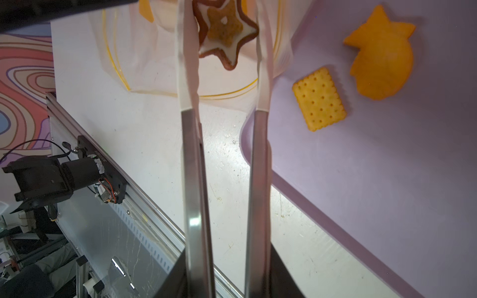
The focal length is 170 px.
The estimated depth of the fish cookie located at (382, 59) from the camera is 12.9 centimeters.
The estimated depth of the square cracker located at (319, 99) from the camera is 15.9 centimeters.
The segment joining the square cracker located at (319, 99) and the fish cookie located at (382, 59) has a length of 4.9 centimeters.
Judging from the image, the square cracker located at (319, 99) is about 4.9 centimeters long.
